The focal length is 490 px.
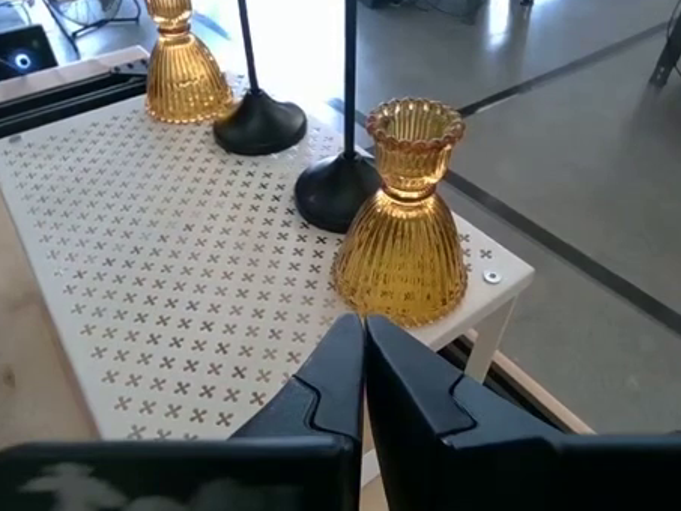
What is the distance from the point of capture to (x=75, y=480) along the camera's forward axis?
0.03 meters

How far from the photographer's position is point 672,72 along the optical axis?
269.1cm

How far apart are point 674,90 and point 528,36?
899 millimetres

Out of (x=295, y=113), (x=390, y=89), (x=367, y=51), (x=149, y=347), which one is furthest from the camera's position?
(x=367, y=51)

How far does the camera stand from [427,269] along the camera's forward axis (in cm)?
22.8

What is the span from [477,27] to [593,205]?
176.2 cm

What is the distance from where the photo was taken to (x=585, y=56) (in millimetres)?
2852

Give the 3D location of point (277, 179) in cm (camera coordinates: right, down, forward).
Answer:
(-4.2, -5.0, 32.1)

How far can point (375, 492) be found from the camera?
0.31m

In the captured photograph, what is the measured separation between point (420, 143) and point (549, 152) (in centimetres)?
220.4

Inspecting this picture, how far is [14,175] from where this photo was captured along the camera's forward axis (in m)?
0.32

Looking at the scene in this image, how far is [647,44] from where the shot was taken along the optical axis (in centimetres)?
295.1

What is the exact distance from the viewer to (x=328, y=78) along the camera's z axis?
2.67 meters

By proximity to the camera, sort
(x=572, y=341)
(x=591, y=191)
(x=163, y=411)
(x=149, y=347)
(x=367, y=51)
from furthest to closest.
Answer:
(x=367, y=51)
(x=591, y=191)
(x=572, y=341)
(x=149, y=347)
(x=163, y=411)

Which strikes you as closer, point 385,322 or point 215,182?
point 385,322

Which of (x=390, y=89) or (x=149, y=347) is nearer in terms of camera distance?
(x=149, y=347)

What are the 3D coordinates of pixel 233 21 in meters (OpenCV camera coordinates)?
(-0.712, -1.553, 3.223)

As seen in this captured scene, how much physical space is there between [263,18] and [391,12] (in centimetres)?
87.5

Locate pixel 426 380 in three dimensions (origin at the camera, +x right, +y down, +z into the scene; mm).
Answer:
(13, 19, 73)

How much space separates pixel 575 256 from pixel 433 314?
166.3 cm

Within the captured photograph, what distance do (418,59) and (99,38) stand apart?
2.00m

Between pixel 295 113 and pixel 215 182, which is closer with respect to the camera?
pixel 215 182

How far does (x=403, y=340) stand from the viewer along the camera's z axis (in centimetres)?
9.0
